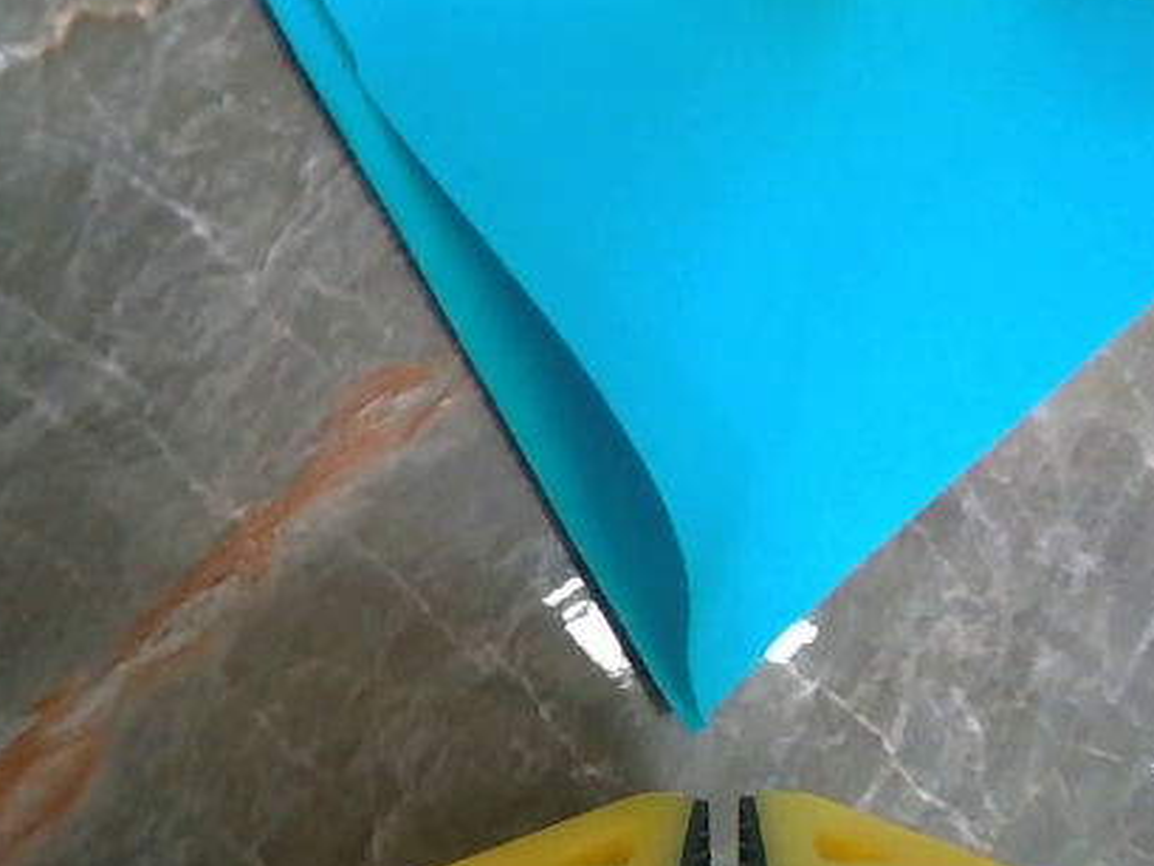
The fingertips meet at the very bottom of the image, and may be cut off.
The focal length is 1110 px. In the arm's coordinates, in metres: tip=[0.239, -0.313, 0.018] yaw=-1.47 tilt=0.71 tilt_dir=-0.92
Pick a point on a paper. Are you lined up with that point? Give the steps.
Paper: at (808, 176)
Spot straight below the gripper: (673, 810)
Gap right in the picture ≈ 0.014 m
Gap up in the picture ≈ 0.057 m
Picture right, in the arm's axes = (cos(yaw), sin(yaw)) = (cos(-1.47), sin(-1.47)) = (0.101, -0.995)
Picture up, in the arm's axes = (-sin(yaw), cos(yaw)) = (0.995, 0.101)
Move = gap right × picture right + gap up × picture up = 0.014 × (0.101, -0.995) + 0.057 × (0.995, 0.101) = (0.058, -0.008) m
Goal = tip + move = (0.239, -0.313) + (0.058, -0.008) = (0.297, -0.321) m
Length of the move = √(0.058² + (-0.008)²) = 0.059 m
Lined up (within 0.02 m)? 0.059 ≥ 0.02, so no
